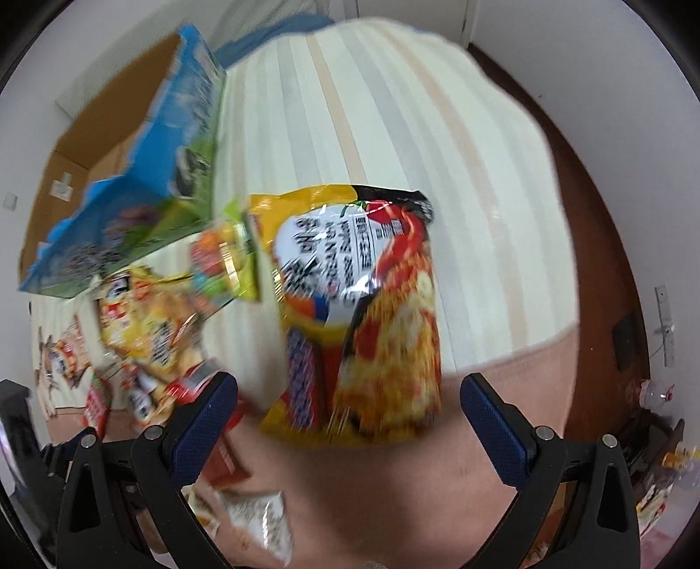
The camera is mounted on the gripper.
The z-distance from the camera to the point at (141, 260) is 229 mm.
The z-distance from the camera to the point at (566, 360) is 144 mm.
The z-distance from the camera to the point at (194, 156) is 197 mm.
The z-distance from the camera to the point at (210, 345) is 203 mm.
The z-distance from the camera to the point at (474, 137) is 185 mm.
